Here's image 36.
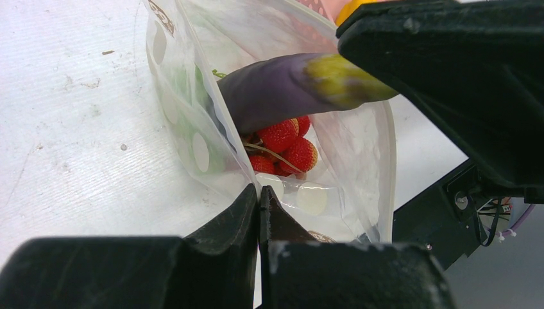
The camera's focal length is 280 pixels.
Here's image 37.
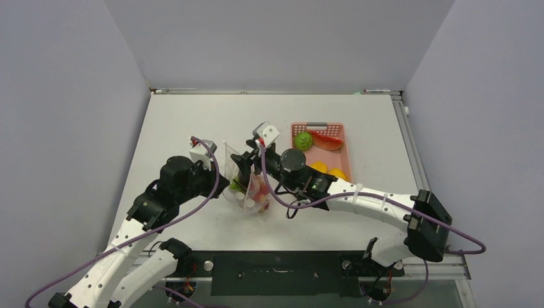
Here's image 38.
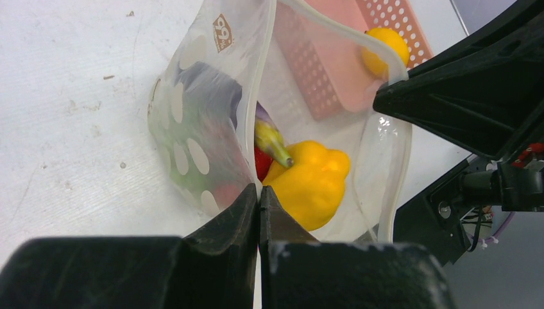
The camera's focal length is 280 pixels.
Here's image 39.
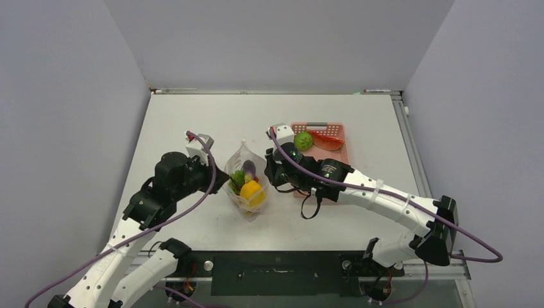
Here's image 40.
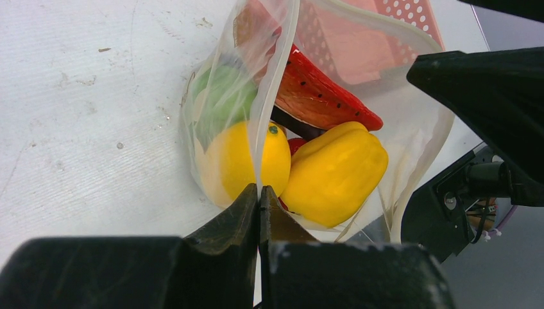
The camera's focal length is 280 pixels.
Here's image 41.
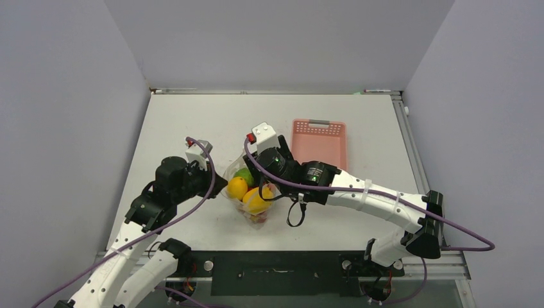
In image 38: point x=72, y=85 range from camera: 32.0 cm
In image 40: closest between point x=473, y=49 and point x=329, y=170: Point x=329, y=170
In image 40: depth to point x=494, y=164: 46.8 cm
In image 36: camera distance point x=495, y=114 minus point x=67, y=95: -20.9 cm
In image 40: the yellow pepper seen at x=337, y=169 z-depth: 21.1 cm
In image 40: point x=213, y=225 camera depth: 8.9 cm
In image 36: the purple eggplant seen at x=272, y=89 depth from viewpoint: 14.2 cm
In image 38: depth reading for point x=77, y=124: 31.6 cm
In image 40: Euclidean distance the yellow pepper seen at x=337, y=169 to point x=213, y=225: 14.0 cm
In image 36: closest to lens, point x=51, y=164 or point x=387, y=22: Point x=387, y=22
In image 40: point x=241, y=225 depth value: 8.9 cm
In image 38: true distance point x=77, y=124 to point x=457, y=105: 36.5 cm
